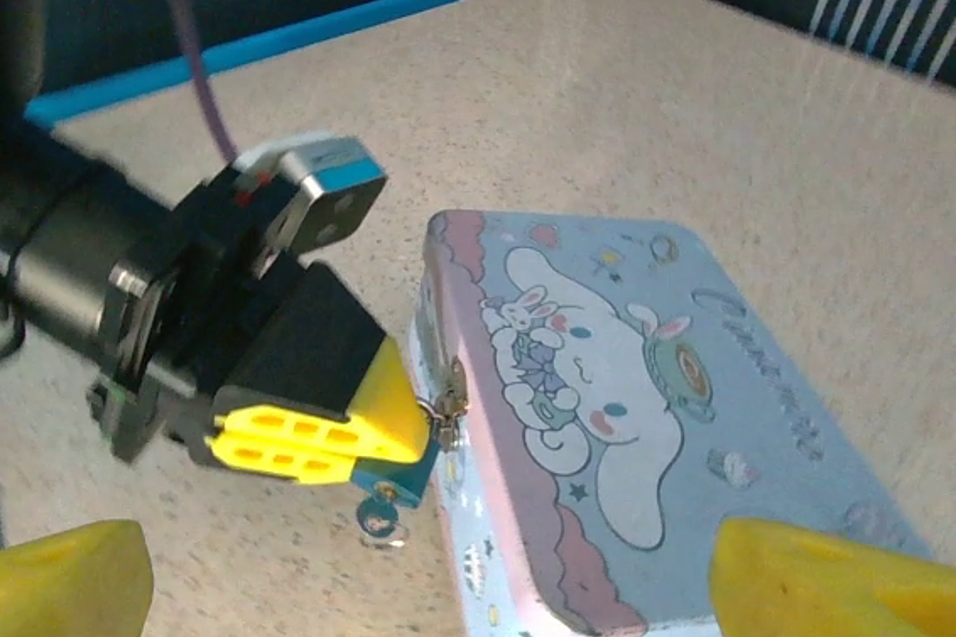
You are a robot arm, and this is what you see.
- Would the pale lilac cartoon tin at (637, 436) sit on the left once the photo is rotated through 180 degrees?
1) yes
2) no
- 1) yes
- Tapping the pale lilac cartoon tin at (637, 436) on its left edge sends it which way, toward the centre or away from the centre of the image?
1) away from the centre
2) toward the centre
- 1) away from the centre
